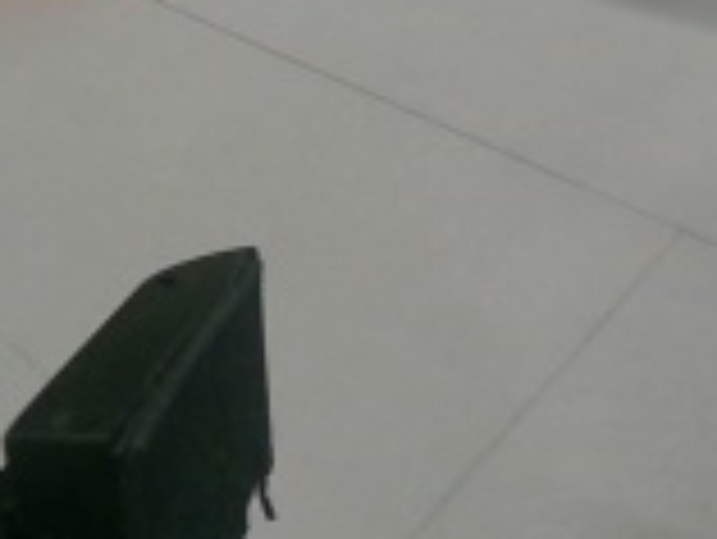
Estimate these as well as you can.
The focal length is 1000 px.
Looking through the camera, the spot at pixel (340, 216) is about 0.21 meters away.
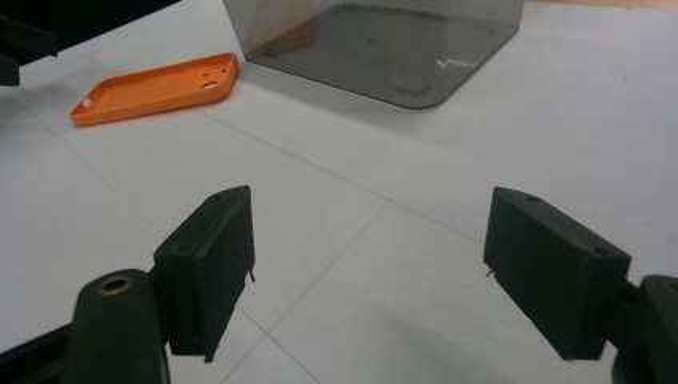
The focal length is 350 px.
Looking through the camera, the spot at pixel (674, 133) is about 0.19 meters away.
